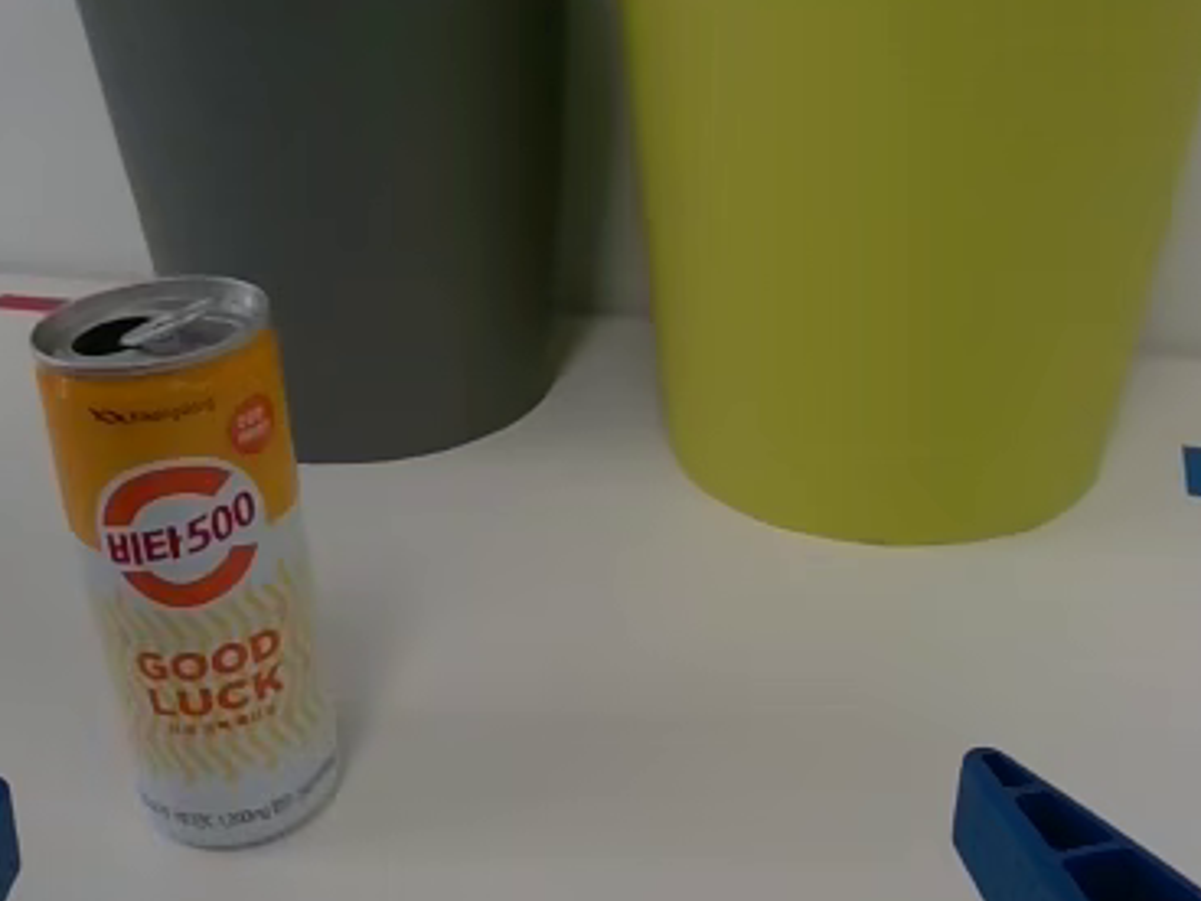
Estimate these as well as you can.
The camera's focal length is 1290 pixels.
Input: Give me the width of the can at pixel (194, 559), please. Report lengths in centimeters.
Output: Best guess: 4.8 cm.
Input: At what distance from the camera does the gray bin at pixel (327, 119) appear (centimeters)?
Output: Roughly 42.7 cm.
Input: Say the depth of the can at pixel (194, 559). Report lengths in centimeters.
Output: I'd say 27.7 cm.
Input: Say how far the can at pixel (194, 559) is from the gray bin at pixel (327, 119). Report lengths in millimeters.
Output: Approximately 200 mm.
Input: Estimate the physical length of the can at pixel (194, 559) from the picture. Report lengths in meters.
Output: It measures roughly 0.140 m.
